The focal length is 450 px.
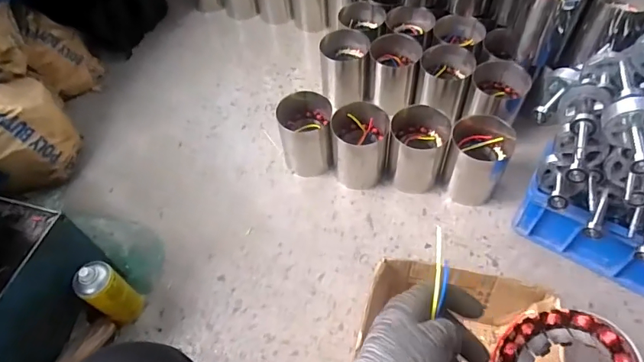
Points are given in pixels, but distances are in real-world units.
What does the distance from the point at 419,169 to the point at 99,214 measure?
0.704 m

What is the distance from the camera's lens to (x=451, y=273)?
75.2cm

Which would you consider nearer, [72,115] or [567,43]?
[567,43]

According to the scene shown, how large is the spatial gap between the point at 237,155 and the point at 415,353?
2.675 feet

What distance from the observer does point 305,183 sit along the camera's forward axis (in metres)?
1.016

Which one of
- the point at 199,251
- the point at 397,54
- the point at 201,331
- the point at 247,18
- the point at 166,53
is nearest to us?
the point at 201,331

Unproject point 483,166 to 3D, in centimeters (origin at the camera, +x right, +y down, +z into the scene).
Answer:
(32.0, -2.8, 88.9)

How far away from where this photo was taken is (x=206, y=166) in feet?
3.458

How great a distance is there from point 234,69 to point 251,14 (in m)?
0.274

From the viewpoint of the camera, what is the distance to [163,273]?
0.906 m

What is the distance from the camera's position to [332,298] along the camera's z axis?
862 millimetres

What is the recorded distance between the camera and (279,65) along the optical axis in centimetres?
124.0

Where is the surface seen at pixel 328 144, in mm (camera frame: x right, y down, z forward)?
(13, -80, 971)

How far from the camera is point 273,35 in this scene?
1.371 m

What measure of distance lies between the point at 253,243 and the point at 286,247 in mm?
71

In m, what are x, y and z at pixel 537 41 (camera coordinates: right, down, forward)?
(0.460, -0.298, 0.952)

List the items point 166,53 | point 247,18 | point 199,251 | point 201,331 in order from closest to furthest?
point 201,331, point 199,251, point 166,53, point 247,18

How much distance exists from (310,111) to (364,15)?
36.1 cm

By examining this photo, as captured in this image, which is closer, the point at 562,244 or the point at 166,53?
the point at 562,244

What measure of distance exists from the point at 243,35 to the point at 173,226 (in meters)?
0.692

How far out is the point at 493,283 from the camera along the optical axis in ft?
2.427

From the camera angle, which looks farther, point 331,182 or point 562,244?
point 331,182

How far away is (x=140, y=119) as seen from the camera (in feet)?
3.758
